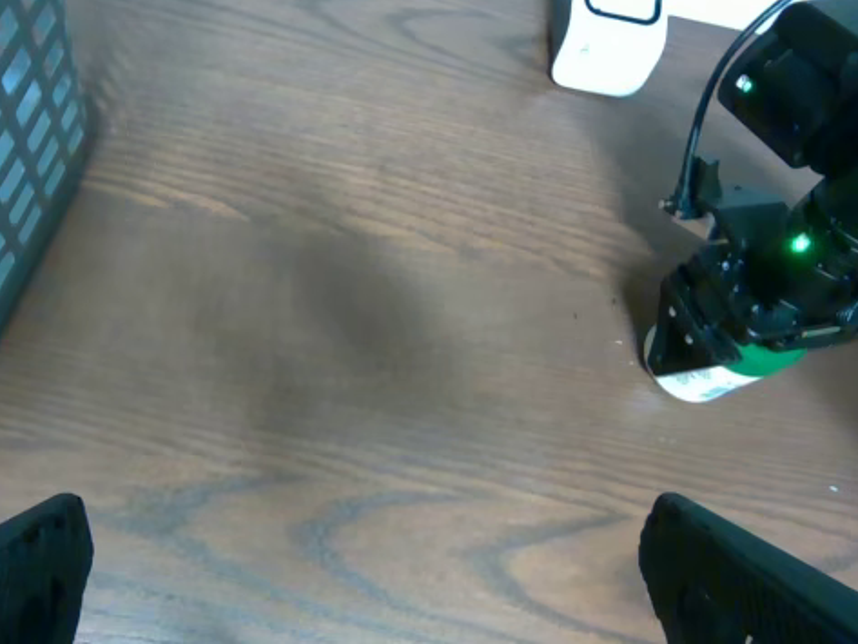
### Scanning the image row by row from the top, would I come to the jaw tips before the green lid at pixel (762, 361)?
No.

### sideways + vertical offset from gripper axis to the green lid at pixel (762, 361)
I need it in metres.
Right 0.246 m / down 0.110 m.

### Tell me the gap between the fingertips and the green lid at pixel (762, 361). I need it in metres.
0.361 m.

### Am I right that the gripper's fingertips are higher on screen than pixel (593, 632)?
Yes.

